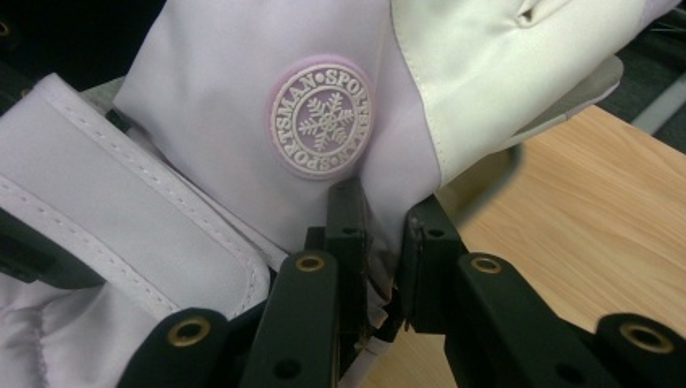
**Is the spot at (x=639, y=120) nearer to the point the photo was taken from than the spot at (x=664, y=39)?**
yes

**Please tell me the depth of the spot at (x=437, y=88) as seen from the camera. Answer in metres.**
0.085 meters

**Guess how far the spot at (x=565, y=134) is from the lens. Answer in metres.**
0.339 meters

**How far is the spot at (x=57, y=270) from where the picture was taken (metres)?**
0.090 meters

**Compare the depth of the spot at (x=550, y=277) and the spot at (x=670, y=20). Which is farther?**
the spot at (x=670, y=20)

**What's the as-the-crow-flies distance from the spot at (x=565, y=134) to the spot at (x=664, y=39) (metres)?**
1.654 meters

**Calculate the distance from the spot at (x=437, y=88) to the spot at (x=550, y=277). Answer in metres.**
0.239 meters

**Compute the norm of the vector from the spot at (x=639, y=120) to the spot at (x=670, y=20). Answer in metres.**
0.736 meters

